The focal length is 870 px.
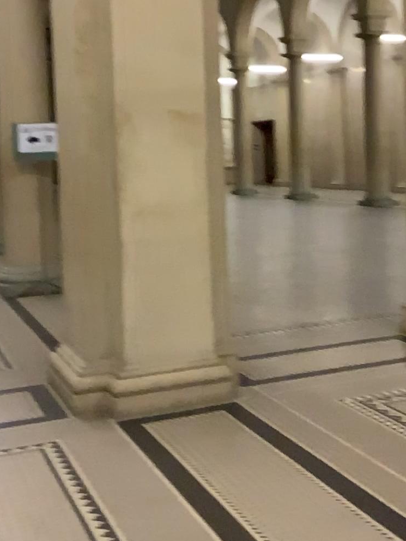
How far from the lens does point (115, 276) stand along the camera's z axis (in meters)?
4.96

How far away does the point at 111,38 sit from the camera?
480 centimetres

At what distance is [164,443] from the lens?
451 cm

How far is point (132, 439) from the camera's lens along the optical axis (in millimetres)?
4590

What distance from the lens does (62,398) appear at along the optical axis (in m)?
5.06

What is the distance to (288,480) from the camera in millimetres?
3944

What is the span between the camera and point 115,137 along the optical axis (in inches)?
191

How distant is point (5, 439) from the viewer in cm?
469
